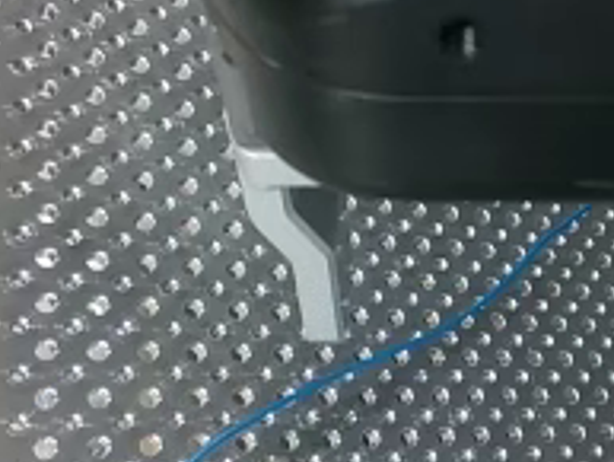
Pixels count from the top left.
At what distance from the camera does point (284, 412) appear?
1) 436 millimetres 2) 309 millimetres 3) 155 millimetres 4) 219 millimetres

1)

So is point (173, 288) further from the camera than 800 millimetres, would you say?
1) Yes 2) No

2)

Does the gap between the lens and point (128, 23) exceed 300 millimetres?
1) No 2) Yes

2)

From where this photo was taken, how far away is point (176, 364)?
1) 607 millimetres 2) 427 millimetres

2)

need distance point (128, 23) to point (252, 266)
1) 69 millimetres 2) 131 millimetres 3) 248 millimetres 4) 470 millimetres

2)

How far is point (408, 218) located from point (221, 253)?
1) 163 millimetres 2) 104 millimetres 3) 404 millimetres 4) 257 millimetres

2)

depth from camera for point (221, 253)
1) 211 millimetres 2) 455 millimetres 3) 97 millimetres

2)

